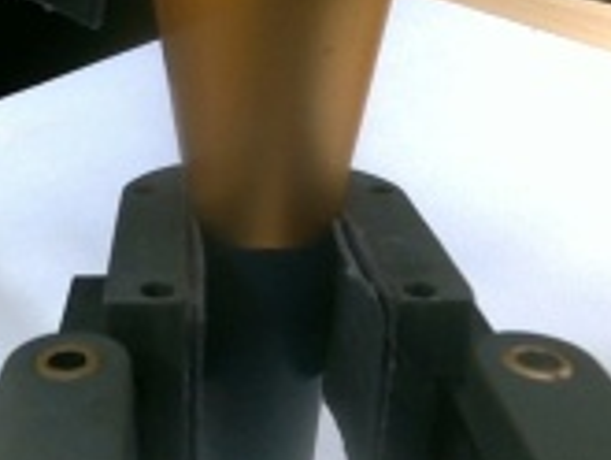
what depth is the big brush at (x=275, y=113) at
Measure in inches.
3.0 inches

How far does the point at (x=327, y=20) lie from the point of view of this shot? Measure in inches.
2.8 inches

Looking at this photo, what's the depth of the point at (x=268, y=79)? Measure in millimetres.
75 millimetres

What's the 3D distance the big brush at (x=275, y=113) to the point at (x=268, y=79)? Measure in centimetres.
0.3 centimetres

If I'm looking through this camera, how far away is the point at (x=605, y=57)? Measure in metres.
0.453 metres

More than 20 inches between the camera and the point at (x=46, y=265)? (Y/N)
N

